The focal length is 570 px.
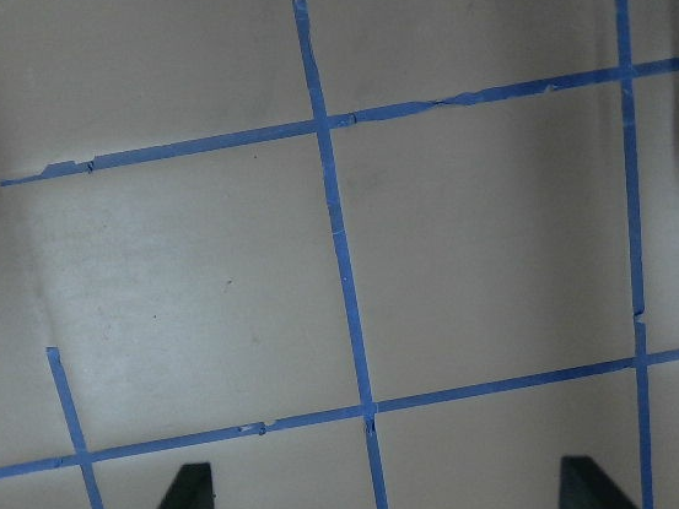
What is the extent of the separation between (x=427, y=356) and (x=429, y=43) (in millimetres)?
249

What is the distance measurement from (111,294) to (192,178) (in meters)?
0.12

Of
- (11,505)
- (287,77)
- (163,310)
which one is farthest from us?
(11,505)

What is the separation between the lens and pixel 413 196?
44.9cm

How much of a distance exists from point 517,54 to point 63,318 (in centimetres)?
41.2

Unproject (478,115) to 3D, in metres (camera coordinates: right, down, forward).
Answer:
(0.107, -0.107, 0.438)

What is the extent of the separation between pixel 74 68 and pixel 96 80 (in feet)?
0.06

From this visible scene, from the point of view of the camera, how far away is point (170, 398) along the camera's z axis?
1.558ft

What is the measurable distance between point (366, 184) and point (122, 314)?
0.22 meters

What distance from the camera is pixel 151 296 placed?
1.499 feet

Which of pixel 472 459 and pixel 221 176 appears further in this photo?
pixel 472 459

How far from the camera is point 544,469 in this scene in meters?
0.50

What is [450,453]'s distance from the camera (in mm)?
495

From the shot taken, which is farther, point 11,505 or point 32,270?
point 11,505

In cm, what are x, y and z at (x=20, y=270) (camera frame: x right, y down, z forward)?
(-25.2, 1.3, 44.9)

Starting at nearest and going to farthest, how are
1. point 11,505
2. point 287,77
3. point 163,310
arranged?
point 287,77
point 163,310
point 11,505

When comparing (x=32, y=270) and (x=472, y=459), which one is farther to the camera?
(x=472, y=459)

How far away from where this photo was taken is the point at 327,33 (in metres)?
0.42

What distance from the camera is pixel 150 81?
0.42 m

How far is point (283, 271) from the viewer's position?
457 millimetres

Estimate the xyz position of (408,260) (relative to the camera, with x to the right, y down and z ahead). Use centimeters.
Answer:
(5.6, 0.5, 45.9)

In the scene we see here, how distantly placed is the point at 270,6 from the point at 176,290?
0.749ft

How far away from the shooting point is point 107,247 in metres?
0.45
